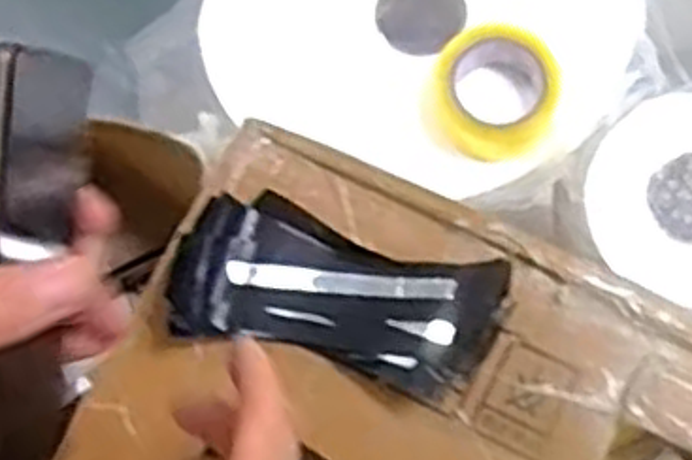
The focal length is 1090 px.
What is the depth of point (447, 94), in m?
0.941
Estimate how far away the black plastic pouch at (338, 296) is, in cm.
57.1
